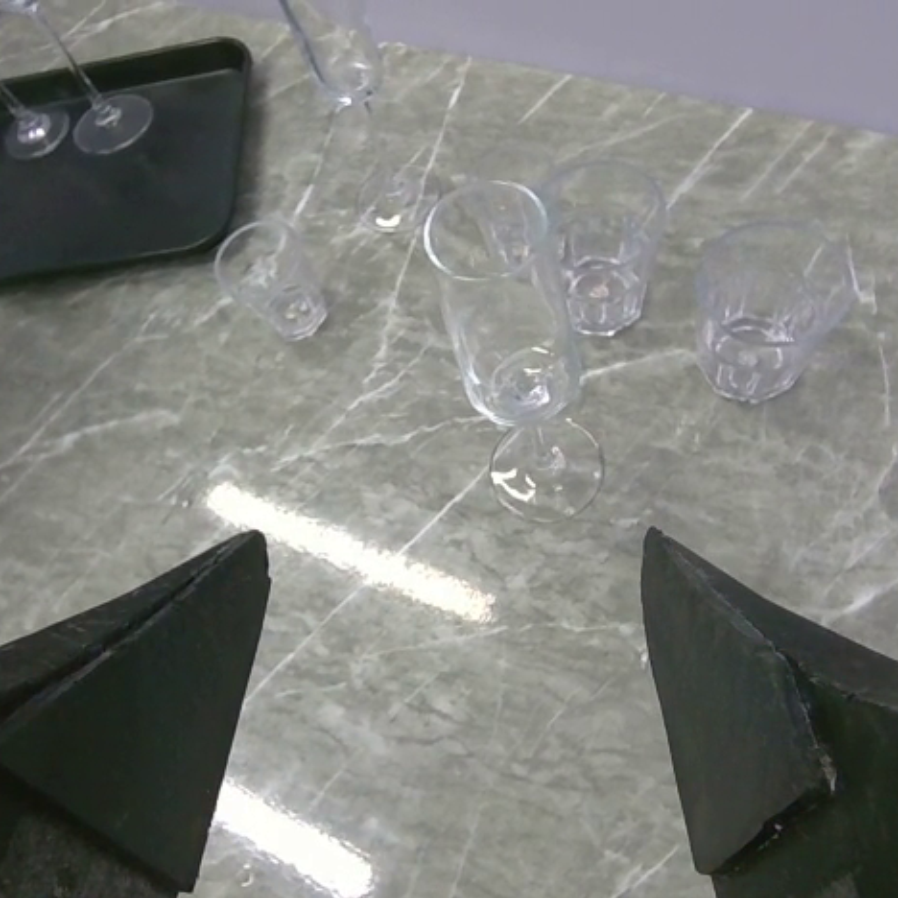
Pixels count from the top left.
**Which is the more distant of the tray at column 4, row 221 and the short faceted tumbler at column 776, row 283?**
the tray

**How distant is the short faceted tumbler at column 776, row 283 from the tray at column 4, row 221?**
~66.0 centimeters

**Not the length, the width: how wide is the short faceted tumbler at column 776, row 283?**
~9.5 centimeters

